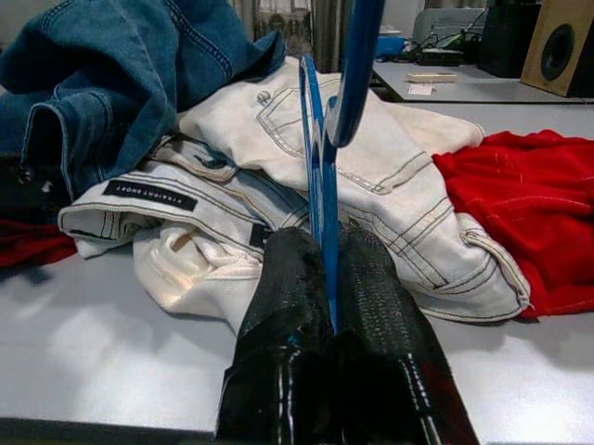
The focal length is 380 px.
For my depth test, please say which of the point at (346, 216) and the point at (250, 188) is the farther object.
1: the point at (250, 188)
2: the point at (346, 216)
1
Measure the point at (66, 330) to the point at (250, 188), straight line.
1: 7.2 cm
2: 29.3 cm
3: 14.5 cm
3
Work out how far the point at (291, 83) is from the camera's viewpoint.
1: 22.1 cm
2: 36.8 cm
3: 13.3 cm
2
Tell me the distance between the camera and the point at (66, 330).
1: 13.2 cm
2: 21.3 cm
2
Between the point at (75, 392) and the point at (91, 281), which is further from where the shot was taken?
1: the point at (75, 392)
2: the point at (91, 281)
2
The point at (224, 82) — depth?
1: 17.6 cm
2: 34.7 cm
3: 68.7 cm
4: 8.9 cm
2
